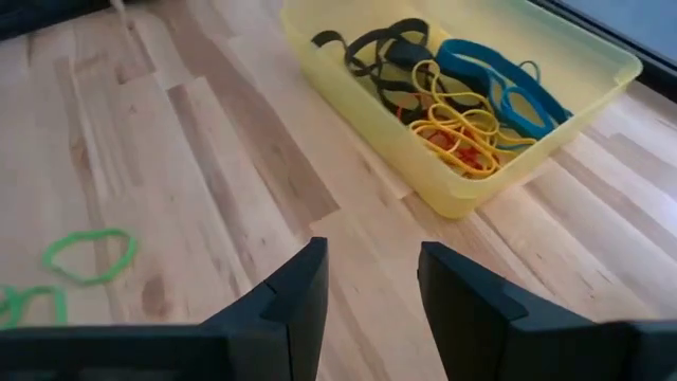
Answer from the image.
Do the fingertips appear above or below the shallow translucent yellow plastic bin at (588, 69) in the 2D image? Below.
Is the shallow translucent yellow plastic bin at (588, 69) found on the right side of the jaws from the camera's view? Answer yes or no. Yes.
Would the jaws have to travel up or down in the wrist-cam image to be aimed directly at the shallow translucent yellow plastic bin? Up.
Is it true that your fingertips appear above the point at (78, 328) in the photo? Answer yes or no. Yes.
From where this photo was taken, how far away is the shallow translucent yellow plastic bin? 284 millimetres.
